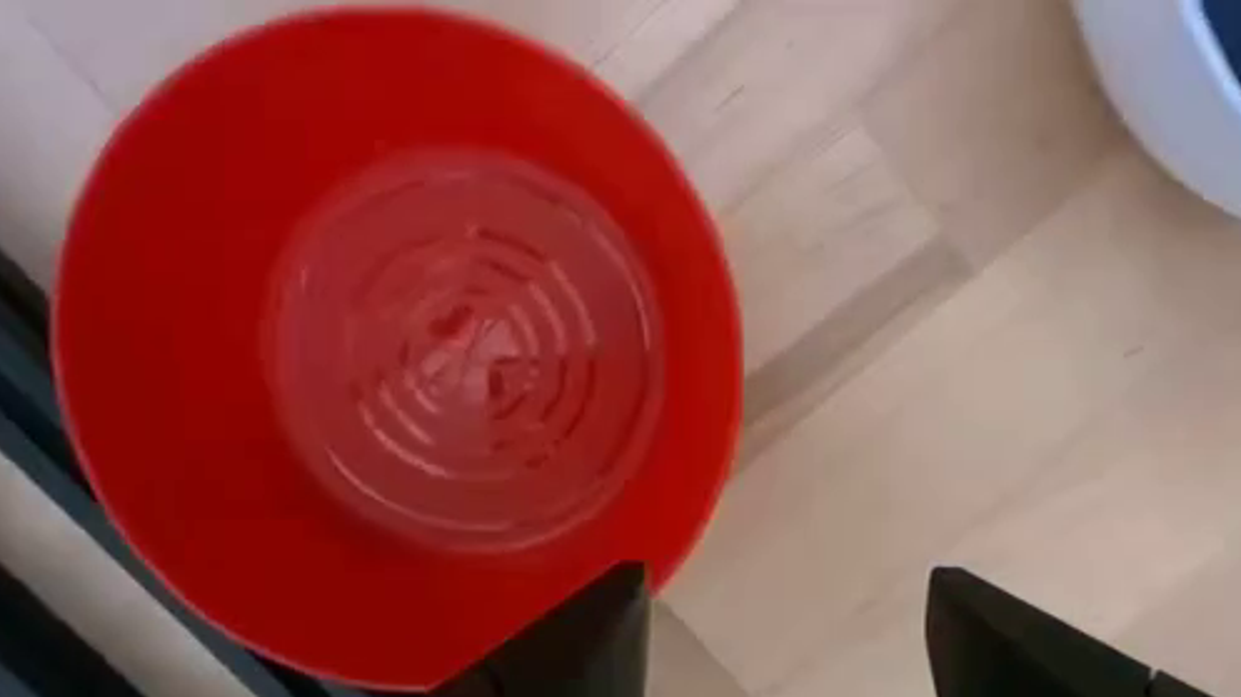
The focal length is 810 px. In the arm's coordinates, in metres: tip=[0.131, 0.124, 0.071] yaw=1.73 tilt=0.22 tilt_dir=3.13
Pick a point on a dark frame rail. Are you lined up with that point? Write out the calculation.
Dark frame rail: pixel (8, 600)
Spot straight below the gripper: (743, 490)
Offset right in the picture ≈ -0.170 m
Offset up in the picture ≈ -0.022 m
Picture right, in the arm's axes = (cos(yaw), sin(yaw)) = (cos(1.73), sin(1.73)) = (-0.159, 0.987)
Picture up, in the arm's axes = (-sin(yaw), cos(yaw)) = (-0.987, -0.159)
Move = offset right * picture right + offset up * picture up = -0.170 * (-0.159, 0.987) + (-0.022) * (-0.987, -0.159) = (0.049, -0.164) m
Goal = tip + move = (0.131, 0.124) + (0.049, -0.164) = (0.180, -0.040) m
Length of the move = sqrt(0.049^2 + (-0.164)^2) = 0.171 m
Lined up (within 0.02 m)? 0.171 >= 0.02, so no
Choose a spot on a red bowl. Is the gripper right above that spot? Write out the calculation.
Red bowl: pixel (393, 338)
Spot straight below the gripper: (743, 490)
Offset right in the picture ≈ -0.077 m
Offset up in the picture ≈ 0.037 m
Picture right, in the arm's axes = (cos(yaw), sin(yaw)) = (cos(1.73), sin(1.73)) = (-0.159, 0.987)
Picture up, in the arm's axes = (-sin(yaw), cos(yaw)) = (-0.987, -0.159)
Move = offset right * picture right + offset up * picture up = -0.077 * (-0.159, 0.987) + 0.037 * (-0.987, -0.159) = (-0.024, -0.082) m
Goal = tip + move = (0.131, 0.124) + (-0.024, -0.082) = (0.107, 0.042) m
Length of the move = sqrt((-0.024)^2 + (-0.082)^2) = 0.085 m
Lined up (within 0.02 m)? 0.085 >= 0.02, so no
